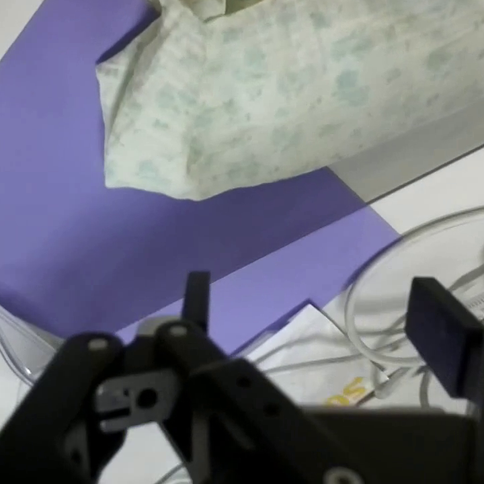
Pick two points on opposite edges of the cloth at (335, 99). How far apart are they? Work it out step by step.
Actual size ≈ 26.8 cm
Edge pixels: (101, 99), (477, 99)
Size in pixels = 477 - 101 = 376 px
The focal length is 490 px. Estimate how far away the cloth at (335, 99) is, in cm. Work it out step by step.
Depth = focal length * actual size / size in pixels = 490 * 26.8 / 376 = 34.9 cm
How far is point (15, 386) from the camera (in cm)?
45.8
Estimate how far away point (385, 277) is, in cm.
44.6
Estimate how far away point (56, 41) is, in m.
0.30
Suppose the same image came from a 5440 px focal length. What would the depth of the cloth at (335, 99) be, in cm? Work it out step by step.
Depth = focal length * actual size / size in pixels = 5440 * 26.8 / 376 = 387.7 cm
